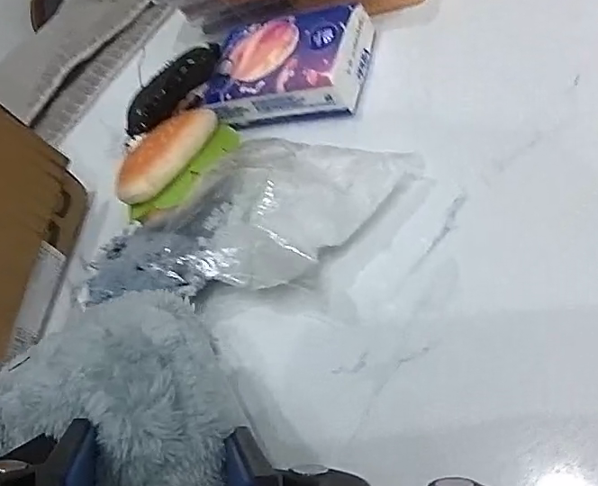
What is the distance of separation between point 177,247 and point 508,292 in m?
0.126

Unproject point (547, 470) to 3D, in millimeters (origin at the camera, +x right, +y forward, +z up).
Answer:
(69, 165, -59)

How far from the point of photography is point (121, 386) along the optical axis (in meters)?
0.137

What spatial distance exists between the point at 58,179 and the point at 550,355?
23.5 centimetres

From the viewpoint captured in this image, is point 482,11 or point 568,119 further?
point 482,11

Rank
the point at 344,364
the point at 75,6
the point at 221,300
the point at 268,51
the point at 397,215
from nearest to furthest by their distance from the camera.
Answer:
the point at 344,364 → the point at 397,215 → the point at 221,300 → the point at 268,51 → the point at 75,6

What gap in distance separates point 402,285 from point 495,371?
46 mm

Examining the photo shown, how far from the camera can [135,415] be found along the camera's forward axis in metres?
0.132

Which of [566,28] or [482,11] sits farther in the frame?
[482,11]

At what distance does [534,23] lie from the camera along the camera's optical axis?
252 mm

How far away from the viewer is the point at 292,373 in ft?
0.735

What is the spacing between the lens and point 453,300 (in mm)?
209

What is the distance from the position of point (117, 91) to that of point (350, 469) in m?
0.289

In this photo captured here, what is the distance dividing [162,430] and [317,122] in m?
0.183

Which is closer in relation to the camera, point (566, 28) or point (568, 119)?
point (568, 119)

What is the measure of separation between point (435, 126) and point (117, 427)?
0.562 feet

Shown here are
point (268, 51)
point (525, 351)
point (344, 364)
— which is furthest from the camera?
point (268, 51)

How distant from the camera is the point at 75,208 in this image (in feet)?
1.071

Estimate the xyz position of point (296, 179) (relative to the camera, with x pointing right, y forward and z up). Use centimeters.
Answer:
(-0.1, 23.3, 2.2)

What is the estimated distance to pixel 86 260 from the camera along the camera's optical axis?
320 mm

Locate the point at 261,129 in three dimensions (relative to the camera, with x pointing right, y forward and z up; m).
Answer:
(-0.016, 0.303, 0.052)

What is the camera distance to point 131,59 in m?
0.410

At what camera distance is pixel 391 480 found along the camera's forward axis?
0.186 m
